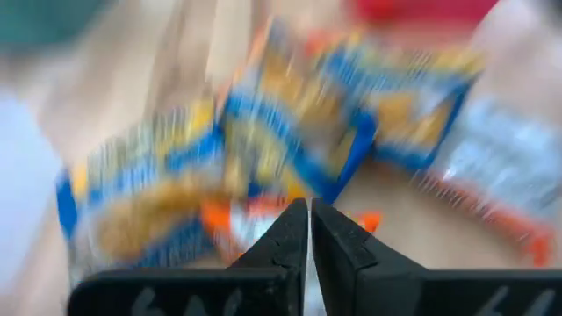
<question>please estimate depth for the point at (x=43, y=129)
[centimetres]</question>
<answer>About 25.7 centimetres.</answer>
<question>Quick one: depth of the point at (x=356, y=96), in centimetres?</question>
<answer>Maybe 21.0 centimetres.</answer>
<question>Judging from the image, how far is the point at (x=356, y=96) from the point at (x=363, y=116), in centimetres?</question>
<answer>approx 1.8 centimetres</answer>
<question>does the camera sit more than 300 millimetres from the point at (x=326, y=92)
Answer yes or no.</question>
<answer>No.</answer>
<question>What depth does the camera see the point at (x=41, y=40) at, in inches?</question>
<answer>The camera is 11.6 inches from the point at (x=41, y=40).</answer>
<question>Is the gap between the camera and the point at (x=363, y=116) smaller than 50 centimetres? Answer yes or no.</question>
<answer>Yes.</answer>
